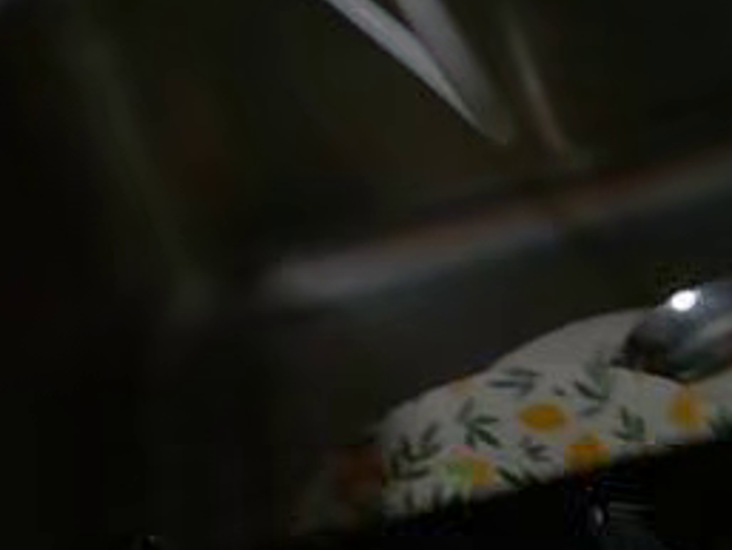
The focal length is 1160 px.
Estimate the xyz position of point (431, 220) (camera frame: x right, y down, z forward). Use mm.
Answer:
(28, -24, 525)

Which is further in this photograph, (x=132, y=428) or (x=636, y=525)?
(x=132, y=428)

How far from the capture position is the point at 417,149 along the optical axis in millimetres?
509

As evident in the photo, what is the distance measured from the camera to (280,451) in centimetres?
45.6

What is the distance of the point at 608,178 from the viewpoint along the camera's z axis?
528 mm

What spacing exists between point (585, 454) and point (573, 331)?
0.233 ft

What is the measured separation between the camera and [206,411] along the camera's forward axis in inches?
18.79

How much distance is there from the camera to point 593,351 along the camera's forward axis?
17.84 inches

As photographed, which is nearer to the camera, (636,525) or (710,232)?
(636,525)

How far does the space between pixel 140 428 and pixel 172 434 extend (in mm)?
15

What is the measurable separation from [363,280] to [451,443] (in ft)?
0.39

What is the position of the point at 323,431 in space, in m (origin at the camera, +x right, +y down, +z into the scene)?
(-0.018, 0.063, 0.462)

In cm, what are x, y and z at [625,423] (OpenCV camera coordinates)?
(9.2, 5.4, 41.9)

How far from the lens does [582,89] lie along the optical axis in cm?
50.7

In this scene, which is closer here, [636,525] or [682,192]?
[636,525]

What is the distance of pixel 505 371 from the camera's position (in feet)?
1.50

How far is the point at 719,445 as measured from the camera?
0.11 meters

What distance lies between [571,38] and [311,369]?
0.17 m

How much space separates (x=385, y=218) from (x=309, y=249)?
0.04m

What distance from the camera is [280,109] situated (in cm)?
49.2

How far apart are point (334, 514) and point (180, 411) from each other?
9.9 centimetres
